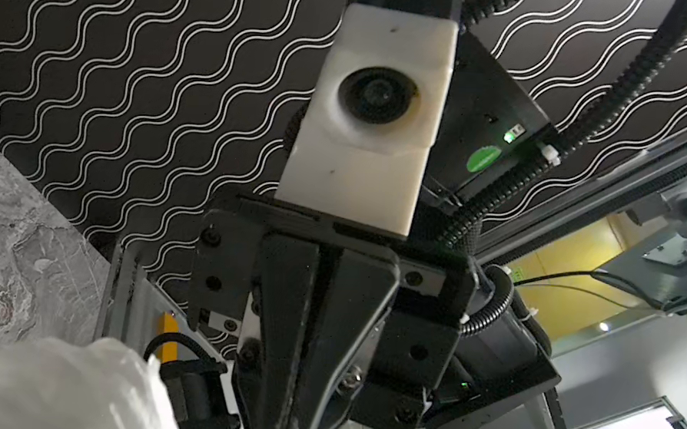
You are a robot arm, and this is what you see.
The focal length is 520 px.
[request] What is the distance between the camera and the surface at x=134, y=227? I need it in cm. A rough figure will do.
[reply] 67cm
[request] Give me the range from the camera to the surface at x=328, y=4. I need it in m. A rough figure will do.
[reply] 0.58m
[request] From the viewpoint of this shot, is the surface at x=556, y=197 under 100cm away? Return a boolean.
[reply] True
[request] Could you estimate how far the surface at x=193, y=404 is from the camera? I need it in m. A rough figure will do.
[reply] 0.42m
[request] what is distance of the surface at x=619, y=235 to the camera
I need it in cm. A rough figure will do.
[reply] 85cm
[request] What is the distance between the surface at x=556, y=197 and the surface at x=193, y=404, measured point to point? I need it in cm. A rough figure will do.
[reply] 55cm
